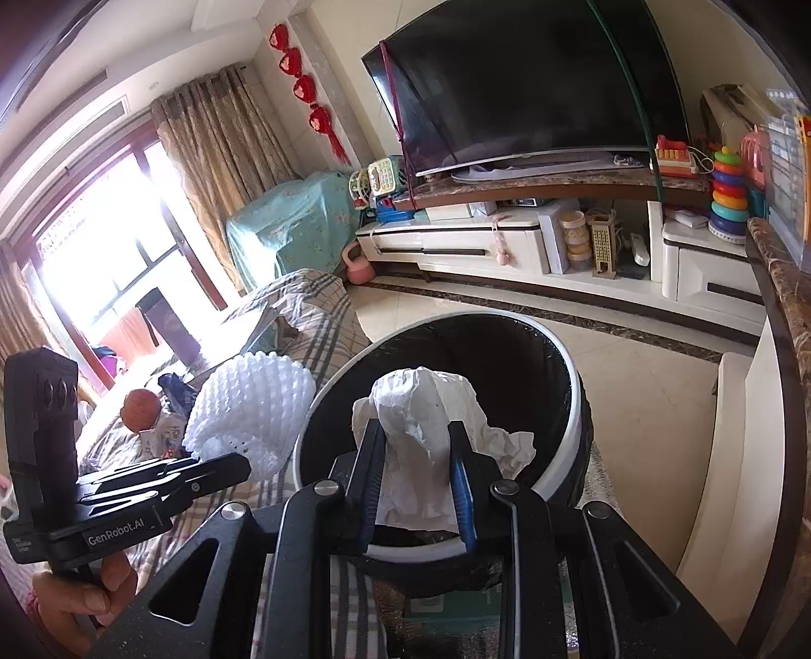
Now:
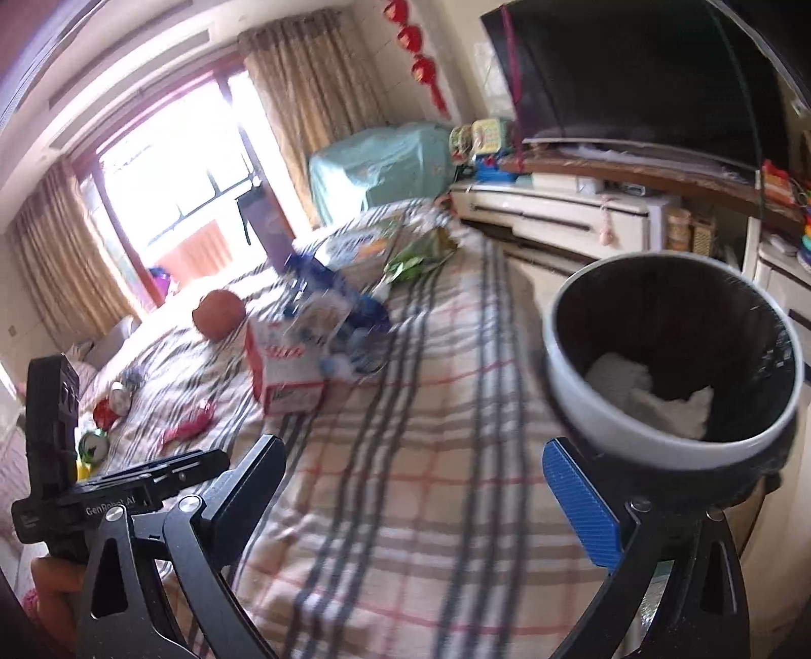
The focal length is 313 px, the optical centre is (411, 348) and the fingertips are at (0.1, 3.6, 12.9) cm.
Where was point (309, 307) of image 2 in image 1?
[163, 425]
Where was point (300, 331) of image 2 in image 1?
[165, 441]
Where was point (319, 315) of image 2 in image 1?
[170, 431]
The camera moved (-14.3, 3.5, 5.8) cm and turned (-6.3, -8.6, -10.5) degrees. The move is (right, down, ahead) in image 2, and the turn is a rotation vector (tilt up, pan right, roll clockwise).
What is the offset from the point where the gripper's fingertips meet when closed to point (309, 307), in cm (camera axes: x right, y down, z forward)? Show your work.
Same point in image 1: (163, 425)
Lens distortion: too large to triangulate
Depth by eye ≈ 20.4 cm
Right of the camera ≈ -7.0 cm
Down from the camera ≈ -2.8 cm
Offset = (right, down, depth) − fingertips = (-7.0, -2.8, 20.4) − (0.1, 3.6, 12.9) = (-7.1, -6.4, 7.5) cm
If I closed now, would that point be between the fingertips? no
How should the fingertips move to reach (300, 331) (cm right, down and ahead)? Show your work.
Same point in image 1: (165, 441)
Lens distortion: too large to triangulate
Depth by eye ≈ 21.4 cm
Right of the camera ≈ -7.9 cm
Down from the camera ≈ -1.2 cm
Offset = (right, down, depth) − fingertips = (-7.9, -1.2, 21.4) − (0.1, 3.6, 12.9) = (-8.0, -4.8, 8.5) cm
If I closed now, would that point be between the fingertips? no
